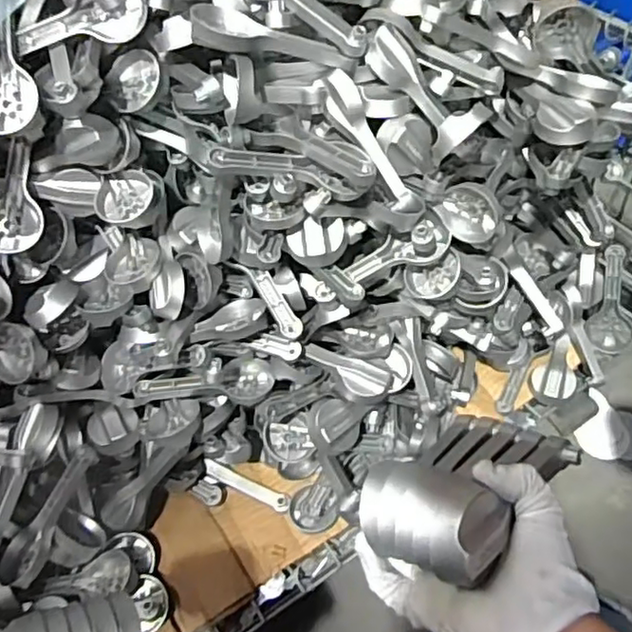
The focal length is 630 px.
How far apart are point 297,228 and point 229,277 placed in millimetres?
116

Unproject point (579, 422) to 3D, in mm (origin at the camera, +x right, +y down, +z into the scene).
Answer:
(369, 149, 881)

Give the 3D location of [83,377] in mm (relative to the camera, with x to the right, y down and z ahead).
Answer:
(-242, 63, 653)

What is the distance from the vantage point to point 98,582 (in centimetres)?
66.5

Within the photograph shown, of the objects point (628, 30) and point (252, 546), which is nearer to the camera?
point (628, 30)

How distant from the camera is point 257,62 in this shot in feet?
1.755

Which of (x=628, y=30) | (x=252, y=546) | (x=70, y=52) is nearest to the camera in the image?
(x=70, y=52)

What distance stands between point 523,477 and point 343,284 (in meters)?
0.261

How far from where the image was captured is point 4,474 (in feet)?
2.038

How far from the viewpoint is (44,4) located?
537 mm

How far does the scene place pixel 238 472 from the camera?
753mm

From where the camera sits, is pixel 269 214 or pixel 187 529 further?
pixel 187 529

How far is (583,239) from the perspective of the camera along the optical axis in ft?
2.431

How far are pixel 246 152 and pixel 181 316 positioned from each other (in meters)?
0.188

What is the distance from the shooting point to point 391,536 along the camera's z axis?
0.362 metres

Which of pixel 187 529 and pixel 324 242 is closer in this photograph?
pixel 324 242

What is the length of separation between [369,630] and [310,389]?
327mm

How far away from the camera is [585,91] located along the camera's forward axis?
0.588 metres

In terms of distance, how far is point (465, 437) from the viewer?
0.440m

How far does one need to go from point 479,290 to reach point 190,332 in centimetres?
28.7

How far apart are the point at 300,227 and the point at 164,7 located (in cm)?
21.8

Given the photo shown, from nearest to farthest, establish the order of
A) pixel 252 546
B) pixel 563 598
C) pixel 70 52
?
1. pixel 563 598
2. pixel 70 52
3. pixel 252 546

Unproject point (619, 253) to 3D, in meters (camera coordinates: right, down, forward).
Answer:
(0.359, -0.074, 0.737)
